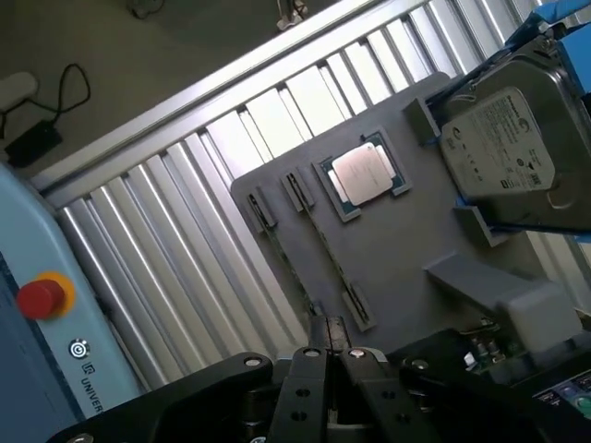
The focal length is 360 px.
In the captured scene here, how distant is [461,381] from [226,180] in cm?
26.3

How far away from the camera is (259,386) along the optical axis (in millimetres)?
101

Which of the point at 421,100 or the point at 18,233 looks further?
the point at 18,233

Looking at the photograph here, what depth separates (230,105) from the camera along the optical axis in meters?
0.32

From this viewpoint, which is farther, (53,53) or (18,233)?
(53,53)

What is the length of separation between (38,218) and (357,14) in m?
0.31

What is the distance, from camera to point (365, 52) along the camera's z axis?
311 millimetres

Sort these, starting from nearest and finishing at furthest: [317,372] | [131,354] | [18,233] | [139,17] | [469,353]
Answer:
[317,372]
[469,353]
[18,233]
[131,354]
[139,17]

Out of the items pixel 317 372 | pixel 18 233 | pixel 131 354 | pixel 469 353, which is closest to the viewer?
pixel 317 372

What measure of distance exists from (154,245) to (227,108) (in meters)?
0.14

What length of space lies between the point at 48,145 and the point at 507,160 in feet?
4.53

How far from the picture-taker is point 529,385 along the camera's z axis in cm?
30.4

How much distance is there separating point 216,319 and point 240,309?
0.02 m

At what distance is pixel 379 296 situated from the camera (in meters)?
0.31

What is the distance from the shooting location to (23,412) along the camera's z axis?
30.5cm

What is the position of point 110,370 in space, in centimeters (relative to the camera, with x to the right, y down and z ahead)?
(-15.0, 11.8, 29.3)

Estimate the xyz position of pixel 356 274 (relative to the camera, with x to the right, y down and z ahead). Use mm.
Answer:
(54, 42, 314)

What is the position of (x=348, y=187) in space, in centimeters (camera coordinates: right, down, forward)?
(4.4, -3.1, 29.6)

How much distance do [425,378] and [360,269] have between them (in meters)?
0.22

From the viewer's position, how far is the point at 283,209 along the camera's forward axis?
31.3 cm

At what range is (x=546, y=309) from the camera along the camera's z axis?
0.17 m

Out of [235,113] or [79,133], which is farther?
[79,133]

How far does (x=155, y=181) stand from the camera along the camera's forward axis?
0.32 m
